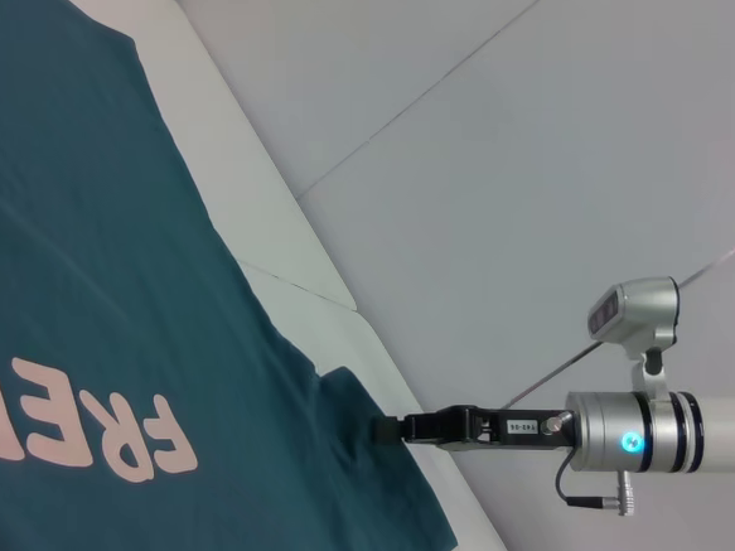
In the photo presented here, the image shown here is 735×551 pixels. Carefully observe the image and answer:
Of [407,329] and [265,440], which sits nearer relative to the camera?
[265,440]

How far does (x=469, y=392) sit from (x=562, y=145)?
307 mm

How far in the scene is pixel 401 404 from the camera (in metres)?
0.84

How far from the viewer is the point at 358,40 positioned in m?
1.03

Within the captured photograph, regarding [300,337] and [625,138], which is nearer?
[300,337]

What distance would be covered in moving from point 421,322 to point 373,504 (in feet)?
1.23

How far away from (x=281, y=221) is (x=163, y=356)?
45.2 centimetres

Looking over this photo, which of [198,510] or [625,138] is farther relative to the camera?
[625,138]

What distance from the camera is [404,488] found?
656 mm

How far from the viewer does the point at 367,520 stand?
551mm

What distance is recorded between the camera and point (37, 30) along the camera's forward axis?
60.4cm

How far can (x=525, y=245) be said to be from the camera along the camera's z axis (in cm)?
89.7

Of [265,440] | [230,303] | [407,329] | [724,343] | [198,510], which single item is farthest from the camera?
[407,329]

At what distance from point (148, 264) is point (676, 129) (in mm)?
608

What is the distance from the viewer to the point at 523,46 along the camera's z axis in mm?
936

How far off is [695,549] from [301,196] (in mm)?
618

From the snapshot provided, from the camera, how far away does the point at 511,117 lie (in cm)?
92.9

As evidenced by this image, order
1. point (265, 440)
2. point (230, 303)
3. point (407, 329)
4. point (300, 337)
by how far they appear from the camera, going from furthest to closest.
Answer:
point (407, 329) → point (300, 337) → point (230, 303) → point (265, 440)

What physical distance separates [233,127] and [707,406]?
65.1 cm

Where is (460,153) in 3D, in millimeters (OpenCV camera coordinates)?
(114, -150, 947)

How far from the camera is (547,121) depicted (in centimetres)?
91.0

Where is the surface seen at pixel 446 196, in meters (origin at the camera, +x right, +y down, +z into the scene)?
(0.098, -0.098, 0.946)

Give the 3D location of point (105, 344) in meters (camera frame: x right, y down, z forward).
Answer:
(-0.139, 0.037, 0.409)
